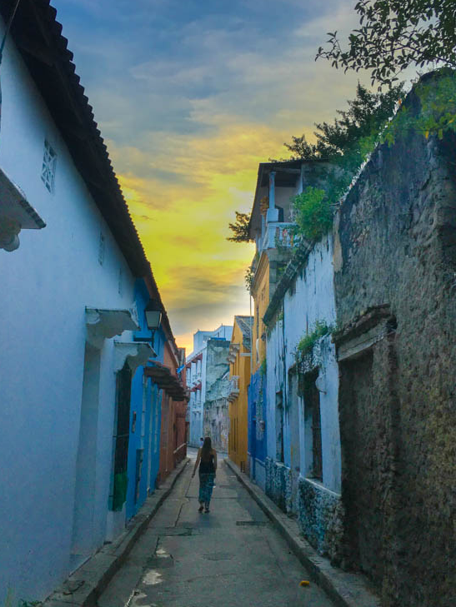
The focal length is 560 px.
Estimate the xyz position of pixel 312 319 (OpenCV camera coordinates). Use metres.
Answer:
(1.37, 0.26, 9.14)

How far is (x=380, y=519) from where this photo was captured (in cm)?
549

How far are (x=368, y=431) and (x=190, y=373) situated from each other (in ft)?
182

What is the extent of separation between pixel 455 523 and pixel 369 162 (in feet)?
12.3

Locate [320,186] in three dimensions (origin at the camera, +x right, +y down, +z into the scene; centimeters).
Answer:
(232, -293, 1415)

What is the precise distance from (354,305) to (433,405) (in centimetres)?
243

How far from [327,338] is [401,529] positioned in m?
3.27

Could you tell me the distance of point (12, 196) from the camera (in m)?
2.96

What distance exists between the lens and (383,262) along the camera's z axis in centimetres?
563

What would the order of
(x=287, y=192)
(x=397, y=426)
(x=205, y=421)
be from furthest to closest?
(x=205, y=421)
(x=287, y=192)
(x=397, y=426)

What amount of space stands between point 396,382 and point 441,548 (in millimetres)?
1498

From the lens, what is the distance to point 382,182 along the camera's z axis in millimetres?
5717

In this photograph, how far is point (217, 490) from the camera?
1715cm

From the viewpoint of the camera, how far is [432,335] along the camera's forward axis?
4.32 m

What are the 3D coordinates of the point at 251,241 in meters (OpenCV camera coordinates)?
(0.99, -2.65, 23.85)

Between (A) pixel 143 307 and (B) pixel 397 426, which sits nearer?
(B) pixel 397 426

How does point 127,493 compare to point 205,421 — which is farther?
point 205,421

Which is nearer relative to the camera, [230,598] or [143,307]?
[230,598]

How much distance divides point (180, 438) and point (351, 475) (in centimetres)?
2525

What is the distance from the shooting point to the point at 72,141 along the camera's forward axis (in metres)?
5.86

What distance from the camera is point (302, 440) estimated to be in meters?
9.28

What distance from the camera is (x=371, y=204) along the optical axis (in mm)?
6071

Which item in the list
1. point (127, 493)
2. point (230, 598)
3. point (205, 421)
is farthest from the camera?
point (205, 421)
